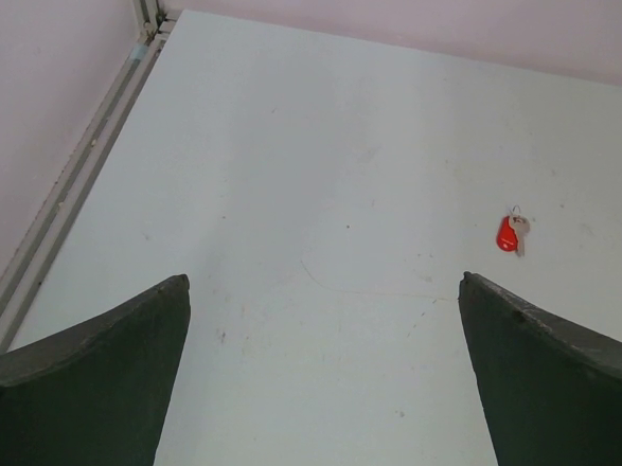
Q1. Not the pixel distance, the real one: how far is the spot at pixel (x=496, y=166) from the spot at pixel (x=362, y=237)?
A1. 20.3 centimetres

Q2. Work out how far the spot at pixel (x=596, y=218) is from the camera's viewpoint.
A2. 51.5 centimetres

Q3. Checking: how far is the spot at pixel (x=496, y=166) from my camera right now?
A3. 54.4 centimetres

Q4. Which is the far one, the spot at pixel (x=76, y=309) or the spot at pixel (x=273, y=53)?
A4. the spot at pixel (x=273, y=53)

Q5. Need depth of the spot at pixel (x=388, y=401) from the camera.
A5. 39.2 centimetres

Q6. Can you tell how far the spot at pixel (x=420, y=30) is from the camera?
A6. 63.5 centimetres

